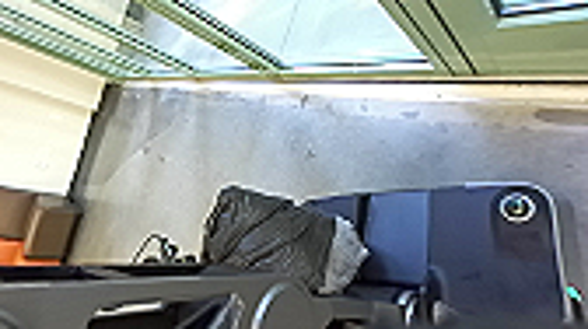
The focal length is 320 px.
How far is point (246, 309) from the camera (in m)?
0.32
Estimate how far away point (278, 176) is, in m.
1.47
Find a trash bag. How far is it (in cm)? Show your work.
Position in the image: (267, 236)
Edges: (207, 220), (326, 251)
Span in pixels = √((326 − 207)² + (251 − 220)²) = 123 px
True span ≈ 27.3 cm
Depth = focal length × true span ÷ span in pixels = 320 × 27.3 ÷ 123 = 71.0 cm
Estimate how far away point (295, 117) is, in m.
1.49
